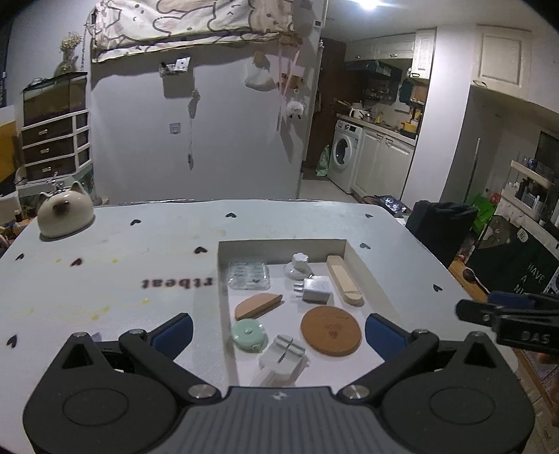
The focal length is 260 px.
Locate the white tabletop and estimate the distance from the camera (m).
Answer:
(104, 272), 0.439 m

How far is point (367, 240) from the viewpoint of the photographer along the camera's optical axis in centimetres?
65.4

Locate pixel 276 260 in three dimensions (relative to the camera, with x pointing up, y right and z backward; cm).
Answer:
(-1.1, -0.4, -52.9)

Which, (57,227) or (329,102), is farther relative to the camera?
(329,102)

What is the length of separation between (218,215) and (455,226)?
798 mm

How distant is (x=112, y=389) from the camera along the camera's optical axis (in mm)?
53

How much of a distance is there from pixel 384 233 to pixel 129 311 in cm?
65.6

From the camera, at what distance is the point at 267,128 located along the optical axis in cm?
118.9

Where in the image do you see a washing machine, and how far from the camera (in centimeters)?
[346, 157], 285.8 centimeters

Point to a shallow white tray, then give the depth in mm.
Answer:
[283,243], 518 mm

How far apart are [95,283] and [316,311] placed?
41.7 cm

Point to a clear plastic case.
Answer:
(249, 275)

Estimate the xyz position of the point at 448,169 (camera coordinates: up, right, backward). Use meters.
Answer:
(0.599, 1.183, -1.473)

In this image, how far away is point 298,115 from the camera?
1147mm

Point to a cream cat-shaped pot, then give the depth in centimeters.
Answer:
(64,215), 48.7 centimeters

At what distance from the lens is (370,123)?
2.357 meters

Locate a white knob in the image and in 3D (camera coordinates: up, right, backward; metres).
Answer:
(297, 265), at (-0.020, 0.036, -0.492)

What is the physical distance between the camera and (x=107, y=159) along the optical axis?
1.073m

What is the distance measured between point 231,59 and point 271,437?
1.317 m

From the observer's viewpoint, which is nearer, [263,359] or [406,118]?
[263,359]

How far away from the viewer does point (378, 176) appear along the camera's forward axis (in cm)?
235.4

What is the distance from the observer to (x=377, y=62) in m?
2.140

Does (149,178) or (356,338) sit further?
(149,178)
